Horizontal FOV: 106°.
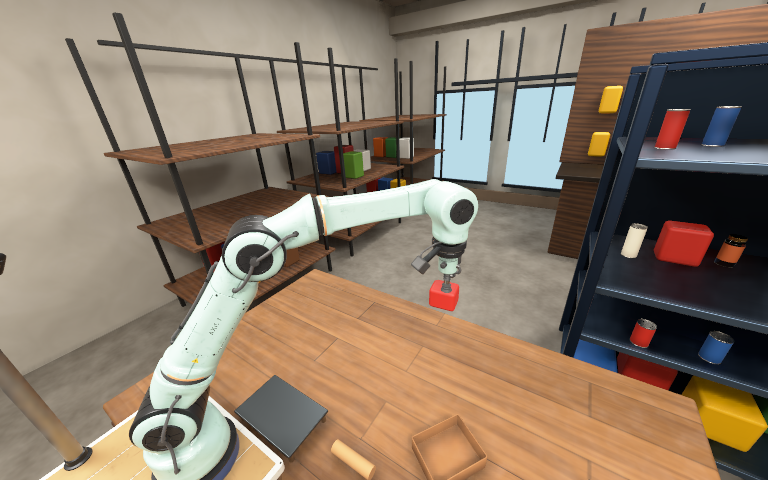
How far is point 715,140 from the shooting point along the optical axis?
1.275m

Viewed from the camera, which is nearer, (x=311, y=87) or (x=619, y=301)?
(x=619, y=301)

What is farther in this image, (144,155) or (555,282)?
(555,282)

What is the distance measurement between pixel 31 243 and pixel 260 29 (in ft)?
9.245

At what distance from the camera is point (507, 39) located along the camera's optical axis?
4347 mm

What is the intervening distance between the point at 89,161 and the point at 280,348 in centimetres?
237.9

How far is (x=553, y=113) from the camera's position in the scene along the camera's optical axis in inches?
167.21

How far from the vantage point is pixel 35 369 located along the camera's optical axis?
2222 millimetres

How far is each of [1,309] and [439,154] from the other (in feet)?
17.897

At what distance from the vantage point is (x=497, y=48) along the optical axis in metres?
4.457

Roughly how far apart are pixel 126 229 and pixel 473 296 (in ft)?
10.430

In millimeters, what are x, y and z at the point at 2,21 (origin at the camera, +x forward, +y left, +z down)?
(1802, 2376, -1361)

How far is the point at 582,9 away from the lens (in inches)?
149.52

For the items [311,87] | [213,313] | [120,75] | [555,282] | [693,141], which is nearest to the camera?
[213,313]

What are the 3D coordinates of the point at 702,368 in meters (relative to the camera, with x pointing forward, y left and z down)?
(1.302, -1.433, 0.578)

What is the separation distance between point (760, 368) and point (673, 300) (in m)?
0.504

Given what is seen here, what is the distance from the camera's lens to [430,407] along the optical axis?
94.2 cm

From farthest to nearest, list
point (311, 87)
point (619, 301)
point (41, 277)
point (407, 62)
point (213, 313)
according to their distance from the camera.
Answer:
point (407, 62)
point (311, 87)
point (41, 277)
point (619, 301)
point (213, 313)

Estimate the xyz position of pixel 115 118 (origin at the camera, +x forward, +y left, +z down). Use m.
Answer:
(2.322, 2.155, -0.975)

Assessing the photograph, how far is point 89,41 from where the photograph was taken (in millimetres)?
2123

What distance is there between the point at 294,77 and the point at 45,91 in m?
2.269

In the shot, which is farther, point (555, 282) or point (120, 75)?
point (555, 282)

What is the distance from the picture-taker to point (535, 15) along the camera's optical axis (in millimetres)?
4071
